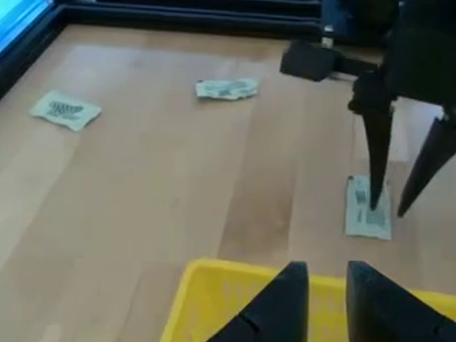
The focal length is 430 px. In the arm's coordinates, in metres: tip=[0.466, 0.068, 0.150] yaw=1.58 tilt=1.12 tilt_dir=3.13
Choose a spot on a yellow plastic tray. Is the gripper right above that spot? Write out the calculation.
Yellow plastic tray: pixel (202, 308)
Going straight down, the gripper lands: below the picture
Error right in the picture ≈ -0.046 m
Error up in the picture ≈ 0.061 m
Picture right, in the arm's axes = (cos(yaw), sin(yaw)) = (cos(1.58), sin(1.58)) = (-0.009, 1.000)
Picture up, in the arm's axes = (-sin(yaw), cos(yaw)) = (-1.000, -0.009)
Move = error right · picture right + error up · picture up = -0.046 · (-0.009, 1.000) + 0.061 · (-1.000, -0.009) = (-0.061, -0.047) m
Goal = tip + move = (0.466, 0.068) + (-0.061, -0.047) = (0.405, 0.021) m
Length of the move = √((-0.061)² + (-0.047)²) = 0.077 m
Lined up (within 0.02 m)? 0.077 ≥ 0.02, so no
